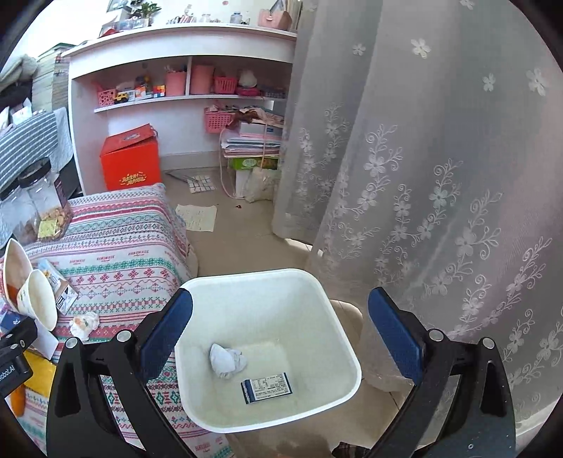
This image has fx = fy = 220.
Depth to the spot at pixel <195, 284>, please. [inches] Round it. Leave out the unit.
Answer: 11
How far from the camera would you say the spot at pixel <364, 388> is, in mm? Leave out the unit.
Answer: 408
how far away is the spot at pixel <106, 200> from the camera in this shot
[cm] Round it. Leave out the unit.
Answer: 39
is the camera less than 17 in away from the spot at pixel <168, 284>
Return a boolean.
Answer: true
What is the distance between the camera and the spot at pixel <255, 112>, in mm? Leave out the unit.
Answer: 775
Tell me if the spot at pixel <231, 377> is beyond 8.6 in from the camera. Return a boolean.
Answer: true
